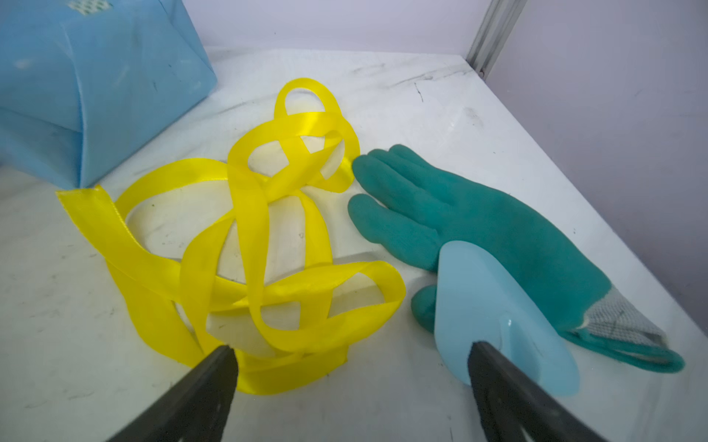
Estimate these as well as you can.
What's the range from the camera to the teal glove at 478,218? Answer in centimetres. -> 18.8 cm
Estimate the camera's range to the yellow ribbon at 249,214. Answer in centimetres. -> 14.2 cm
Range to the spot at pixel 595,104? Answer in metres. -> 0.272 m
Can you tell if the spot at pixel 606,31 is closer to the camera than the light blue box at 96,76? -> No
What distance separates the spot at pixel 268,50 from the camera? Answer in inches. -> 11.8 in
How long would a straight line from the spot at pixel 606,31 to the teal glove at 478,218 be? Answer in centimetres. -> 25.6 cm
